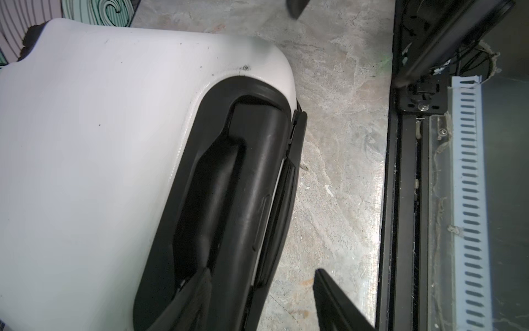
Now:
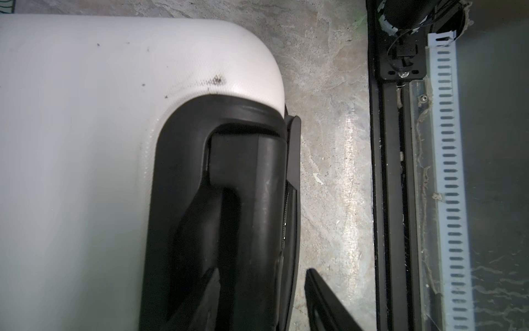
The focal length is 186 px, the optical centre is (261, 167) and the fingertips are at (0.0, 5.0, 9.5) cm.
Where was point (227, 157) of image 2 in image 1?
[243, 118]
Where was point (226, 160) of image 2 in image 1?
[242, 119]
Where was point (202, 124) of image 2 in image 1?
[231, 93]
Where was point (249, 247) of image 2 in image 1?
[246, 179]
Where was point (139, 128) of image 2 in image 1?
[191, 91]
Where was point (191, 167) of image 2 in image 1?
[220, 116]
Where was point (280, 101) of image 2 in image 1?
[288, 91]
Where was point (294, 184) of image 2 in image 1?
[295, 163]
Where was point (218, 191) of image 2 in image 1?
[235, 150]
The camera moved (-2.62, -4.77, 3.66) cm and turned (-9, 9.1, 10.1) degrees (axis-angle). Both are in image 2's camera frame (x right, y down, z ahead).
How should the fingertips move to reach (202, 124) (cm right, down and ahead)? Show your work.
Same point in image 1: (231, 93)
Lens distortion: small, but non-square pixels can throw off triangulation
Estimated depth ≈ 10.1 cm
Right of the camera = (x - centre x) * depth / focal length = (202 - 261) * 10.1 / 186 = -3.2 cm
Down from the camera = (y - centre y) * depth / focal length = (124 - 167) * 10.1 / 186 = -2.3 cm
From the fingertips = (right, down, depth) - fingertips = (-3.2, -2.3, 10.1) - (0.0, 5.0, 9.5) = (-3.2, -7.3, 0.6) cm
If I closed now, would that point be between the fingertips? no
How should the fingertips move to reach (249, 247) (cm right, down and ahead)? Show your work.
Same point in image 1: (246, 179)
Lens distortion: small
Without the rotation = (246, 179) rotated by (9, -9.1, -10.1) degrees = (215, 155)
Parallax in y = 155 - 247 = -92 px
Pixels from centre = 155 - 167 = -12 px
Depth = (focal length * move down - pixels from centre * move ahead) / parallax = (186 * (-4.77) - (-12) * 3.66) / (-92) = (-887.22 - (-43.92)) / (-92) = -843.3 / (-92) = 9.2 cm
Right of the camera ≈ -0.6 cm
Down from the camera ≈ 3.7 cm
From the fingertips = (right, down, depth) - fingertips = (-0.6, 3.7, 9.2) - (0.0, 5.0, 9.5) = (-0.6, -1.3, -0.3) cm
If I closed now, would that point be between the fingertips? maybe
